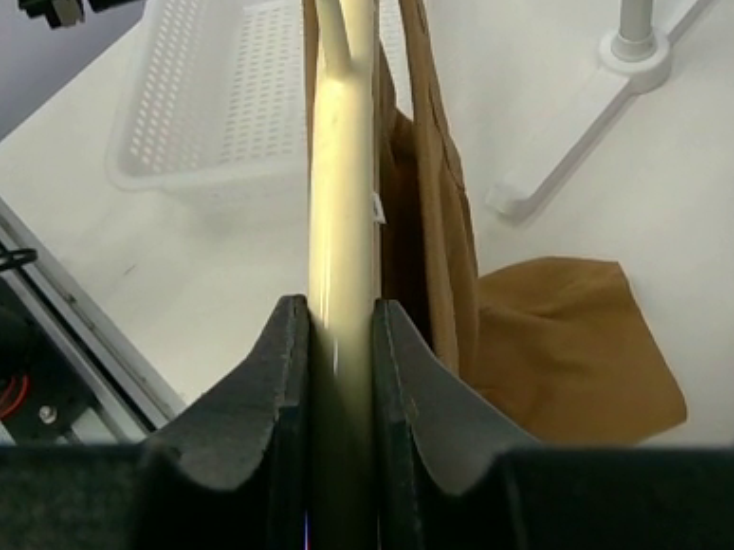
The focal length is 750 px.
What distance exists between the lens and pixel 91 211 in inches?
28.18

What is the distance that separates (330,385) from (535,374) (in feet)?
1.329

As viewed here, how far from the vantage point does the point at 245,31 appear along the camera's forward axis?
0.781m

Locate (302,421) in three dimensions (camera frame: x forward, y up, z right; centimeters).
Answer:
(9.3, -1.8, -0.8)

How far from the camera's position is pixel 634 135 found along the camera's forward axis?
591 millimetres

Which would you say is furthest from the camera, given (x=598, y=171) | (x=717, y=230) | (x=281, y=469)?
(x=598, y=171)

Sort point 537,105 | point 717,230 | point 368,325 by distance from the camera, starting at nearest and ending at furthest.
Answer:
point 368,325 < point 717,230 < point 537,105

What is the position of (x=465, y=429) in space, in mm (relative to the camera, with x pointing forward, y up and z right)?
(83, -17, 11)

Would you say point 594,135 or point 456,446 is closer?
point 456,446

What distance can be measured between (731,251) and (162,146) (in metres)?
0.463

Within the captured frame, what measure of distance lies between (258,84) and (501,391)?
15.96 inches

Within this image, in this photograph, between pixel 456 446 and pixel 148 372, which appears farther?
pixel 148 372

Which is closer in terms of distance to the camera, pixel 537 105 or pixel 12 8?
pixel 537 105

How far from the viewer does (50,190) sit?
2.447 ft

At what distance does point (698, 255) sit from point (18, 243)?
621 mm

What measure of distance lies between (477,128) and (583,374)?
240 mm

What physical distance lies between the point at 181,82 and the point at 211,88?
46 millimetres

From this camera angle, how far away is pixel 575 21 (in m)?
0.666

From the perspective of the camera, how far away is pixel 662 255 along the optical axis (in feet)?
1.764

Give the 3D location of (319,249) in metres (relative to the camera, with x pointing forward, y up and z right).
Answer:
(0.140, 0.005, -0.009)

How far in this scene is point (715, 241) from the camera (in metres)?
0.532

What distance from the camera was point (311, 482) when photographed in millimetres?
116

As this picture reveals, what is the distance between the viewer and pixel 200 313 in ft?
2.043
